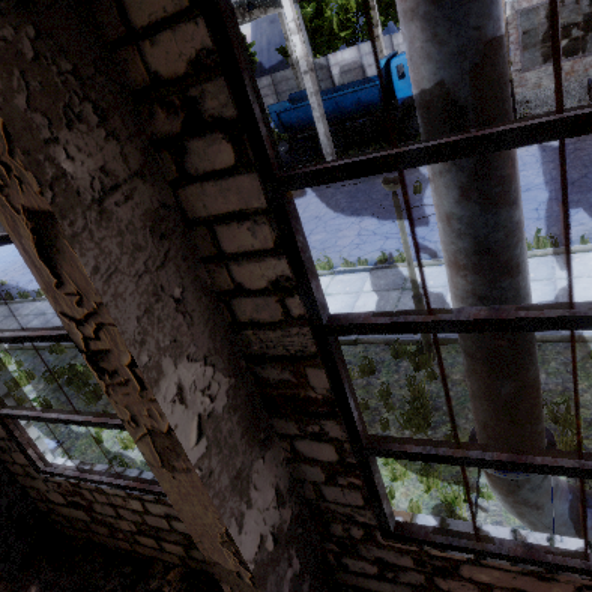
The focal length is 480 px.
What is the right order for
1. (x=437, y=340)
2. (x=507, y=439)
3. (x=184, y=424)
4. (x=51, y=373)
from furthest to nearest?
(x=51, y=373)
(x=437, y=340)
(x=507, y=439)
(x=184, y=424)

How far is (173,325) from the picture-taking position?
2802 mm

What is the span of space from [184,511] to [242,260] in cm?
175

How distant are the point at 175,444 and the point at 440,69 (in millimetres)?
2727

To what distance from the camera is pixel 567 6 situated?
119ft

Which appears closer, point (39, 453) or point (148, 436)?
point (148, 436)

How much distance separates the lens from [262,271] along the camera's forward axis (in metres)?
2.92

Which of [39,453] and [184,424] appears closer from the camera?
[184,424]

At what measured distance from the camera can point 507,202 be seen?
3.24m

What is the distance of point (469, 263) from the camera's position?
3.48 meters

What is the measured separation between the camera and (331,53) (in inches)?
1837

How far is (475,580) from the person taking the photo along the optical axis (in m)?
3.79

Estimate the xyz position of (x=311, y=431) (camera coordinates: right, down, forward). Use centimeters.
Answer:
(11, 100, 357)

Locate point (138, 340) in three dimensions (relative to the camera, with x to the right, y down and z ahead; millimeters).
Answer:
(-845, 233, 2557)

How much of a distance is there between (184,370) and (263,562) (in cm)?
166

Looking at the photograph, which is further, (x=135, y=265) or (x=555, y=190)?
(x=555, y=190)

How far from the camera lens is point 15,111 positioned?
6.60ft

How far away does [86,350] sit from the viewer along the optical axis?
2651mm

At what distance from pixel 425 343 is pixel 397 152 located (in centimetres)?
647

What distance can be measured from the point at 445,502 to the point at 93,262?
507cm

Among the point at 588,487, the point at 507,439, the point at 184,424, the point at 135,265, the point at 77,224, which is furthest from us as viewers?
the point at 588,487

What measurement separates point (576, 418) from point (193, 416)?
19.2 feet

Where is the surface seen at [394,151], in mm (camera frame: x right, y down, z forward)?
(467, -698, 2302)
